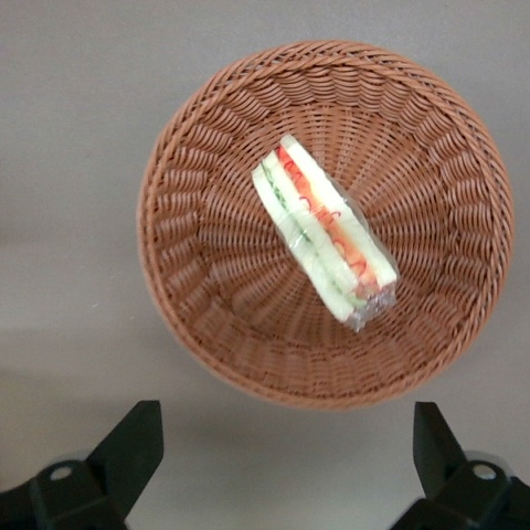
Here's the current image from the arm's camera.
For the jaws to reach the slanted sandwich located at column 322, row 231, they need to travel 13 millimeters right, 57 millimeters up and 137 millimeters forward.
